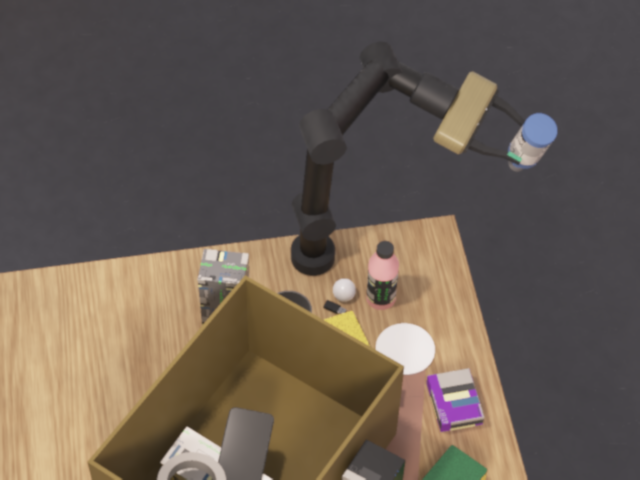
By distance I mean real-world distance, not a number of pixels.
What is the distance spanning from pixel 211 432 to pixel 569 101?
1.843m

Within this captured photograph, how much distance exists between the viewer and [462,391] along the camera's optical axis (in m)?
2.468

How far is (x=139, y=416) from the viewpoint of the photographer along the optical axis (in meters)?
2.243

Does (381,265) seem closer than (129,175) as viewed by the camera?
Yes

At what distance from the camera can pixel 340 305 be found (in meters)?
2.585

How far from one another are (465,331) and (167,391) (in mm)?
566

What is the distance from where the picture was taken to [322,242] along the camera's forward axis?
2584 mm

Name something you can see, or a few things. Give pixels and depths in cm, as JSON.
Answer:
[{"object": "ball", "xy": [344, 290], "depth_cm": 257.1}, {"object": "coaster", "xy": [407, 347], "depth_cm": 254.3}]

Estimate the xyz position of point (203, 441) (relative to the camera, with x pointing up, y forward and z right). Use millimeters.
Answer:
(-320, 2349, -185)

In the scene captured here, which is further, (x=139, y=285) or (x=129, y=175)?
(x=129, y=175)

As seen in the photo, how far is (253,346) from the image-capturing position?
8.249 feet

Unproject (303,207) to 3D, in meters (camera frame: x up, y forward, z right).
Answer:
(0.055, 2.510, -0.028)

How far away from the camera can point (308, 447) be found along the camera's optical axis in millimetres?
2429

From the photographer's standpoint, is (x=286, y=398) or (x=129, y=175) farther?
(x=129, y=175)

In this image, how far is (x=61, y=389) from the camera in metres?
2.489

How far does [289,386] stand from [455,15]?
1.882 metres

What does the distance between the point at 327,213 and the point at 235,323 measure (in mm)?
258

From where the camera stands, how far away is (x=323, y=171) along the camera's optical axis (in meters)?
2.416
